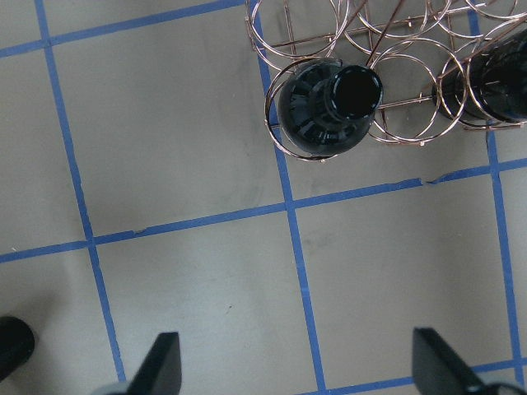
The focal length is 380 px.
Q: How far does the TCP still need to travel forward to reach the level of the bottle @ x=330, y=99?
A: 0.035 m
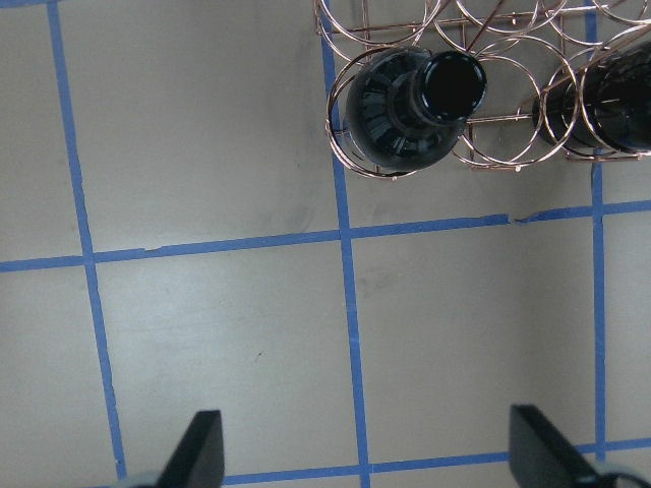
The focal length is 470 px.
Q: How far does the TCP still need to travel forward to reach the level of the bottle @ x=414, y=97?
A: 0.039 m
